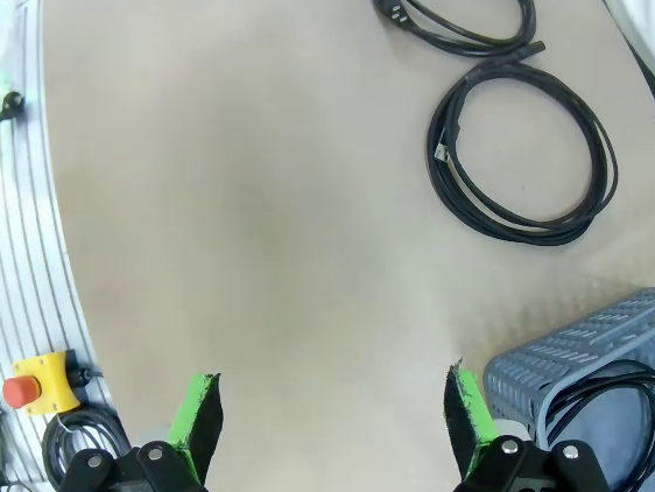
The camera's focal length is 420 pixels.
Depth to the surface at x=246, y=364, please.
319mm
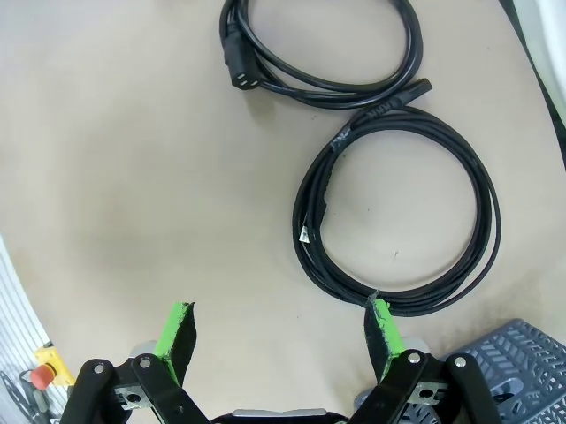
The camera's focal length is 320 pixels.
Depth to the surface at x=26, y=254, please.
276mm
